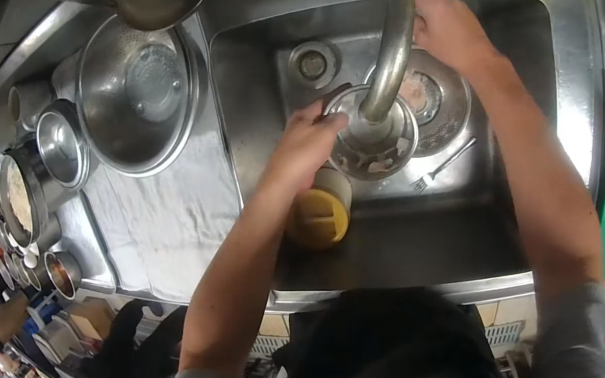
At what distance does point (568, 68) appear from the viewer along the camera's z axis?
0.312 m

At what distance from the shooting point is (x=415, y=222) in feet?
2.699

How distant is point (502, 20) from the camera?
0.430 metres

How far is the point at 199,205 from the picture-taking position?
527 millimetres

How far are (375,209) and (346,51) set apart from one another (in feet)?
1.375

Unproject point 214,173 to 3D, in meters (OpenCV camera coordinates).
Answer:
(-0.143, -0.025, 0.494)

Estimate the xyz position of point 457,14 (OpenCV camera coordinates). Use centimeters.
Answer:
(16.9, -19.6, 27.8)

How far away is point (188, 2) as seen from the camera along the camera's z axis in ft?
0.926

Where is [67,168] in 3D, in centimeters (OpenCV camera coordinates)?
(-47.2, -4.0, 49.6)

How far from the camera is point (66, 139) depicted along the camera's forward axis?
1.584 ft

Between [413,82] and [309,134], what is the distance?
37.0 centimetres

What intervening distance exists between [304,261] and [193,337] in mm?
433

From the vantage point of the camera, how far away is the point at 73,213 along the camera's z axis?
659 mm

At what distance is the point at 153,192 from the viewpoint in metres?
0.539

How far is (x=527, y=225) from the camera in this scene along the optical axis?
0.821 feet

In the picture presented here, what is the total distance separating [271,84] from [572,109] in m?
0.606
